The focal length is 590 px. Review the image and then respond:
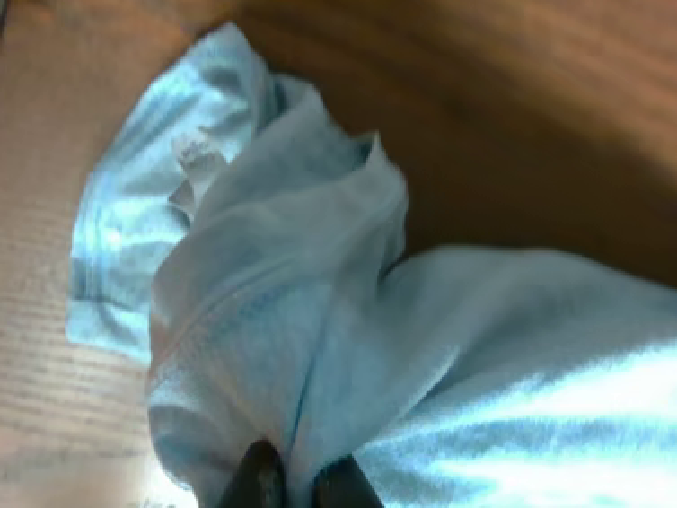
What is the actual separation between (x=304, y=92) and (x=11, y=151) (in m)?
0.120

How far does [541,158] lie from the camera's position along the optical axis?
0.270 metres

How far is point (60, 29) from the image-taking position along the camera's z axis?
21.9cm

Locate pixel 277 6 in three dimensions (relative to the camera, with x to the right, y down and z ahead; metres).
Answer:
(-0.025, -0.099, 0.233)

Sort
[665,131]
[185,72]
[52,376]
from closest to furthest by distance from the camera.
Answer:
1. [185,72]
2. [52,376]
3. [665,131]

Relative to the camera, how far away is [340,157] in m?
0.222

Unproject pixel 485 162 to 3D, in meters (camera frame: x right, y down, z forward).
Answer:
(0.065, -0.041, 0.266)

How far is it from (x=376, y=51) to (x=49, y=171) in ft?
0.470

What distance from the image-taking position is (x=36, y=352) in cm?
24.9

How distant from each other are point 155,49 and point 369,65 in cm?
8.7

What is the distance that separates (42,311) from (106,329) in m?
0.034

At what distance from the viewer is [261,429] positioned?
4.08 inches

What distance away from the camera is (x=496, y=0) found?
249 millimetres

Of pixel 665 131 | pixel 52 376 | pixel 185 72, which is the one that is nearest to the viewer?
pixel 185 72

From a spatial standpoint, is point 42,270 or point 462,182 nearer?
point 42,270

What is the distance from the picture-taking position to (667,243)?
294mm

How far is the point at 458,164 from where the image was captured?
26.4 centimetres

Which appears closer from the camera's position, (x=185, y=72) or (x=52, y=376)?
(x=185, y=72)

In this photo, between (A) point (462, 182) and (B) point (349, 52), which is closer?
(B) point (349, 52)

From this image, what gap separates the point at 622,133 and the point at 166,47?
20.4 centimetres

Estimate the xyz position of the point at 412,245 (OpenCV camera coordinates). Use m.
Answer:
(0.033, -0.004, 0.268)

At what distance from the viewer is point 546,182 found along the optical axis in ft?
0.897
